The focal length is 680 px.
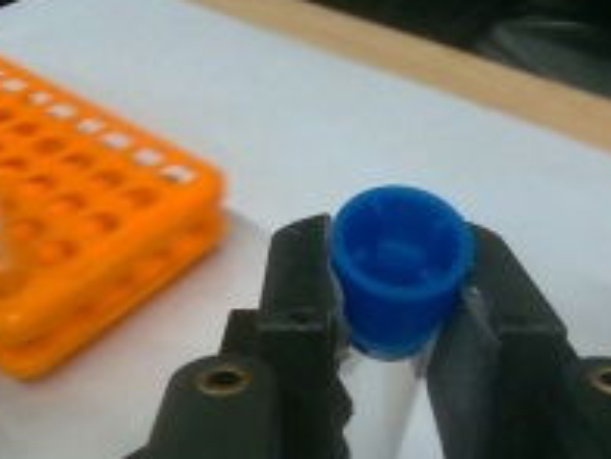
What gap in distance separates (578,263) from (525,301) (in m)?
0.280

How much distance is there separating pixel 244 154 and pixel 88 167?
10.5 centimetres

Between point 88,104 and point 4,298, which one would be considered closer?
point 4,298

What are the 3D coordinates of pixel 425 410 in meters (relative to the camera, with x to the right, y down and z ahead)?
(0.049, 0.074, 0.274)

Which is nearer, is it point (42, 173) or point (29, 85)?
point (42, 173)

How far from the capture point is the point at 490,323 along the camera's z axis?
76 mm

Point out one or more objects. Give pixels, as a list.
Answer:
- ribbed blue cap [397,276]

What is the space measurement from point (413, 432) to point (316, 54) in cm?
32.1

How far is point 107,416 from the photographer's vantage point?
275mm

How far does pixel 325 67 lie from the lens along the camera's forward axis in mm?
492

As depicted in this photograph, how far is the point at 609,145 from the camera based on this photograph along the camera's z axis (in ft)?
1.466

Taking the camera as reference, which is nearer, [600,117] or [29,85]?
[29,85]

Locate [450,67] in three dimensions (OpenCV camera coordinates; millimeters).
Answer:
(113, -127, 530)

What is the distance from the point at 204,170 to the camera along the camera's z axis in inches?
12.49

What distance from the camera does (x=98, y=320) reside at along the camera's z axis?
291 mm

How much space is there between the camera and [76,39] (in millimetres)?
531

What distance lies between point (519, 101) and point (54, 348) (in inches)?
14.35

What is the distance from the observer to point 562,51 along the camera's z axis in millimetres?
1820
